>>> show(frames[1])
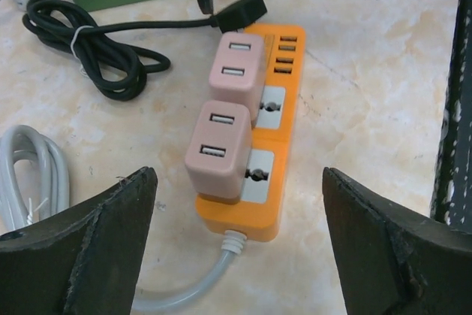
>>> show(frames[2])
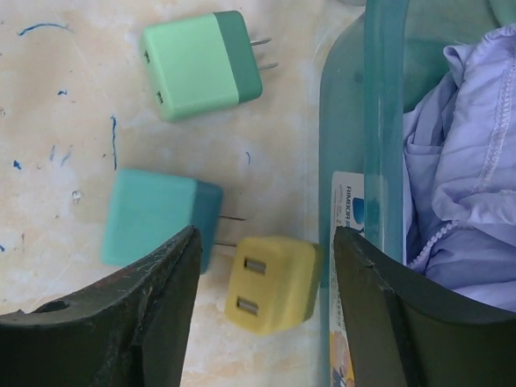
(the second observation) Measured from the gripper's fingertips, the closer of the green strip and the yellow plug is the yellow plug.
